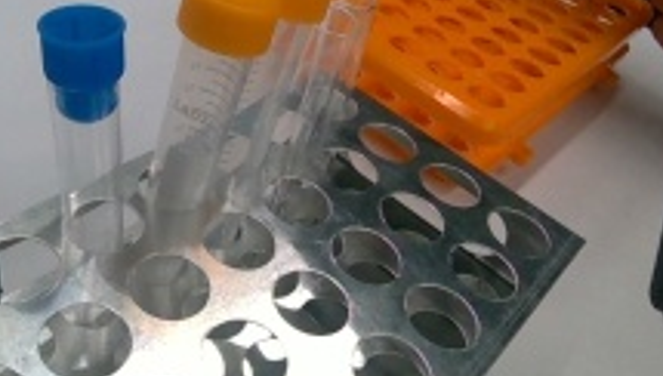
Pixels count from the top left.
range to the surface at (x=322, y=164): 198 millimeters
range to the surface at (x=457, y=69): 318 millimeters
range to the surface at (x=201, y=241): 162 millimeters
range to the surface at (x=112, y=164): 141 millimeters
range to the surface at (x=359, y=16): 192 millimeters
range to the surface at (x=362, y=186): 199 millimeters
